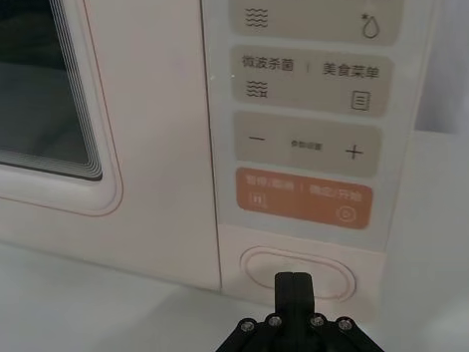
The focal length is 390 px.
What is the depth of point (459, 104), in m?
0.474
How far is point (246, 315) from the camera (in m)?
0.219
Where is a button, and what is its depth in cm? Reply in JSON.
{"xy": [335, 281], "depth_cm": 18.9}
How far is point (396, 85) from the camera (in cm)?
13.6
